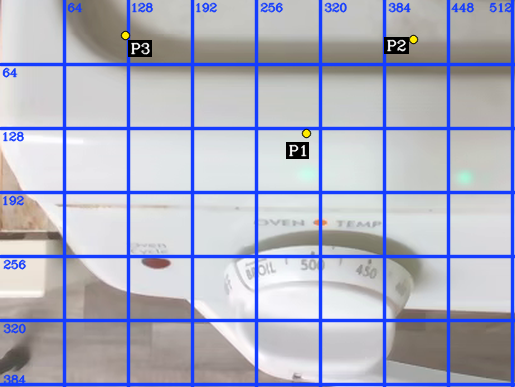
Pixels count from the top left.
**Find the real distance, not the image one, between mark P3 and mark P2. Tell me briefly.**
Best guess: 0.079m.

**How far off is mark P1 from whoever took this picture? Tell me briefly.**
I'd estimate 0.198m.

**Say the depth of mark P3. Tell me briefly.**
About 0.207m from the camera.

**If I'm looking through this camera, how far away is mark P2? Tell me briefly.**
0.206m or so.

